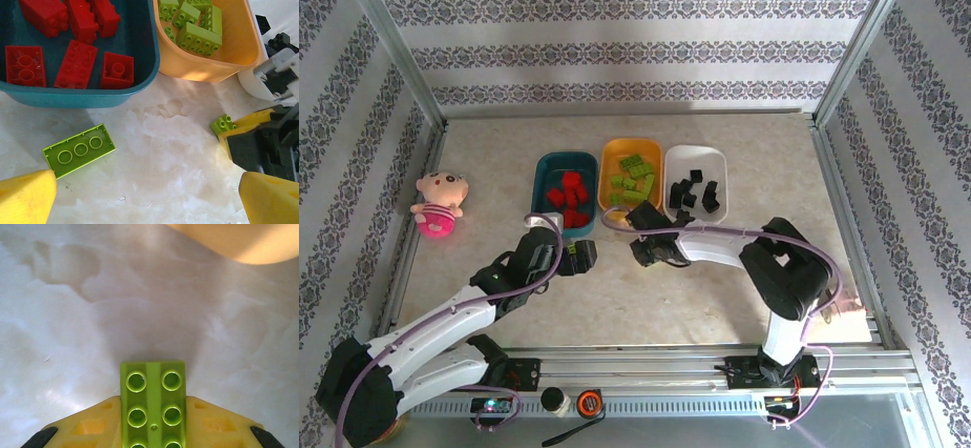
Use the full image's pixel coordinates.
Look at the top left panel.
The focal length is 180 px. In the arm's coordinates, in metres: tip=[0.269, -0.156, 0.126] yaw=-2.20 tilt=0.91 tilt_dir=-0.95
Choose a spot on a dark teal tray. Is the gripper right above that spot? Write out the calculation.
Dark teal tray: pixel (140, 89)
Spot straight below the gripper: (106, 185)
Error right in the picture ≈ 0.010 m
Error up in the picture ≈ 0.079 m
Picture right, in the arm's axes = (cos(yaw), sin(yaw)) = (cos(-2.20), sin(-2.20)) = (-0.589, -0.808)
Picture up, in the arm's axes = (-sin(yaw), cos(yaw)) = (0.808, -0.589)
Move = error right × picture right + error up × picture up = 0.010 × (-0.589, -0.808) + 0.079 × (0.808, -0.589) = (0.058, -0.055) m
New position = tip + move = (0.269, -0.156) + (0.058, -0.055) = (0.327, -0.211) m
Distance to move = √(0.058² + (-0.055)²) = 0.080 m
Lined up (within 0.02 m)? 0.080 ≥ 0.02, so no
